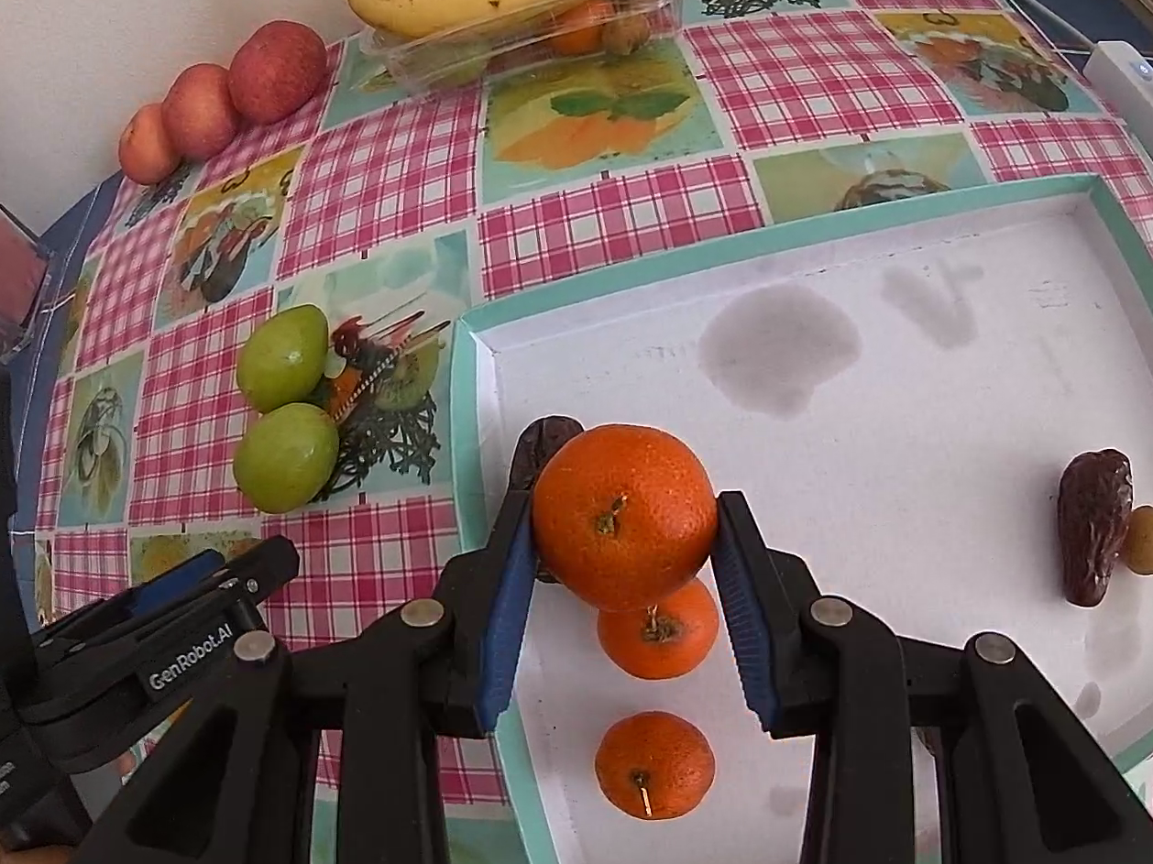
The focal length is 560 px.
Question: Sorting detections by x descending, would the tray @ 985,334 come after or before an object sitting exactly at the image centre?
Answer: before

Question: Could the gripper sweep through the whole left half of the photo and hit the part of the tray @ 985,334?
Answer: no

